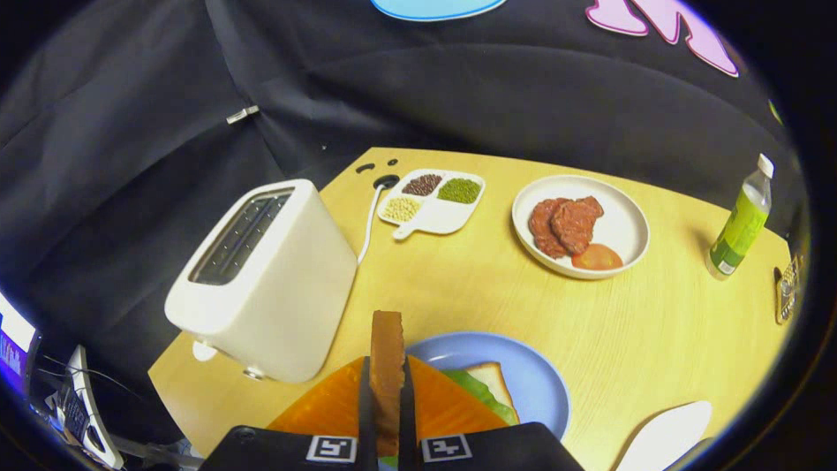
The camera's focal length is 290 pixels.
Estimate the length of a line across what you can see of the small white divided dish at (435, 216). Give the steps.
Actual size ≈ 17.2 cm
Edge pixels: (378, 209), (482, 195)
Apparent size = √((482 - 378)² + (209 - 195)²) = 105 px
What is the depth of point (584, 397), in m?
0.191
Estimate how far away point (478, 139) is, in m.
0.557
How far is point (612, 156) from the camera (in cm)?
39.3
